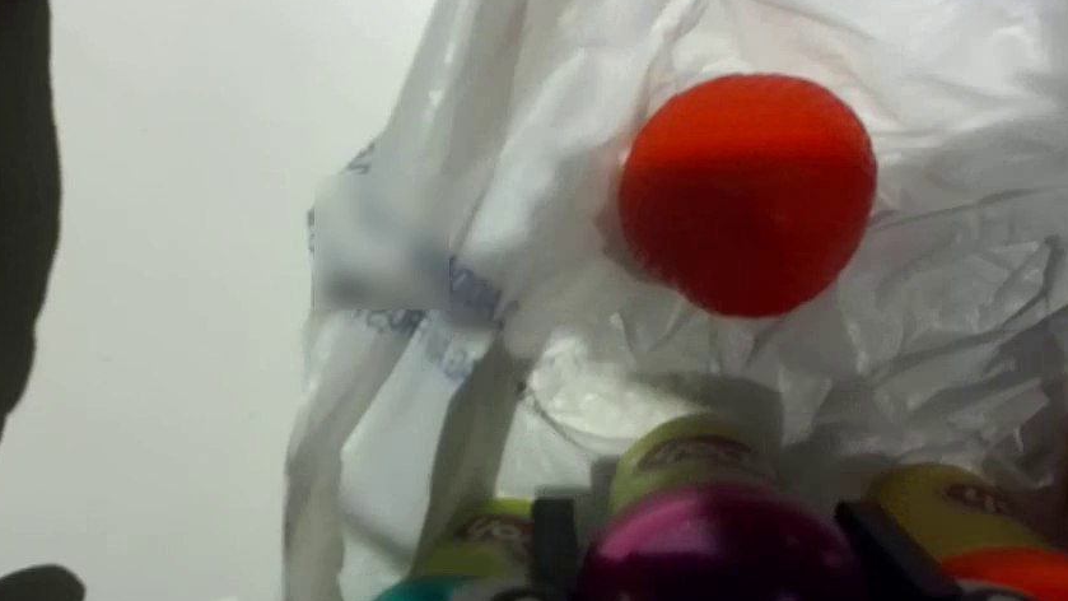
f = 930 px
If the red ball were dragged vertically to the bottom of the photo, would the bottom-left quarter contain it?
No.
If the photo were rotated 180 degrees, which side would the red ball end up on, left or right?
Left.
